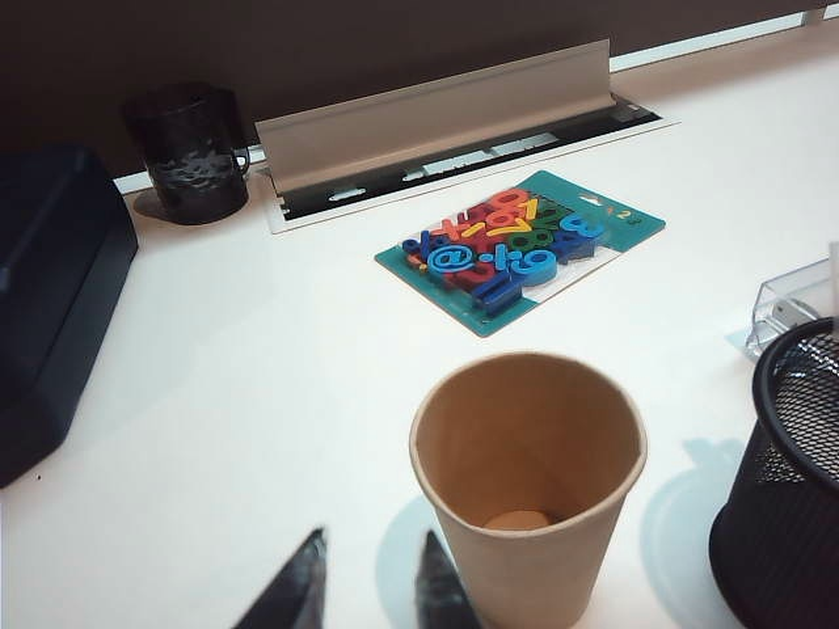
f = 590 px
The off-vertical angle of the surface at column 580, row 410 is 10°.
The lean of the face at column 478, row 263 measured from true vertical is 89°.
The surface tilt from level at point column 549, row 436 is 86°.
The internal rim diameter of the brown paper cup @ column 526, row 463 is 3 inches.
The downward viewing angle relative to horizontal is 39°.
